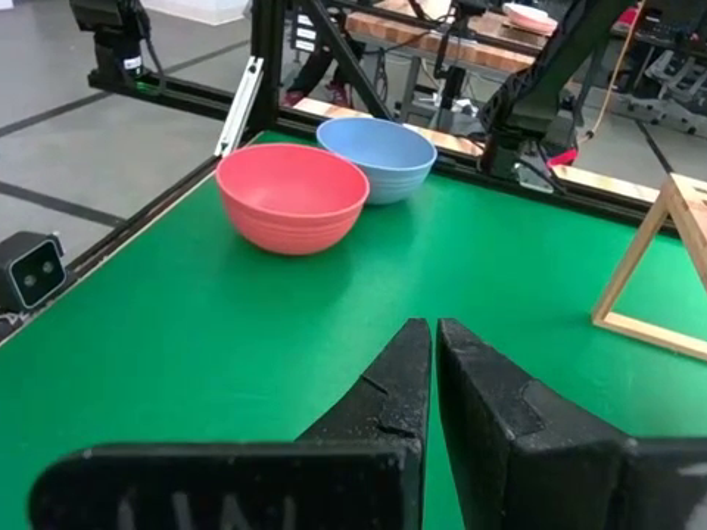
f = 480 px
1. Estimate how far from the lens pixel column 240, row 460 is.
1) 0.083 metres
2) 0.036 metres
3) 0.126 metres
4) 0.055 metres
2
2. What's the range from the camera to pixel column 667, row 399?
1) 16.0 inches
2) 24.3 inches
1
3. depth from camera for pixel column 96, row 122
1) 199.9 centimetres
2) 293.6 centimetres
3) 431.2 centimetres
2
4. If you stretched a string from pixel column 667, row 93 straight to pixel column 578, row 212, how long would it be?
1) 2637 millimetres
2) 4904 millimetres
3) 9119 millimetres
2
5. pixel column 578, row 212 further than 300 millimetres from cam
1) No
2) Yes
2
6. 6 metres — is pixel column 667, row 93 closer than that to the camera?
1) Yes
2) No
1
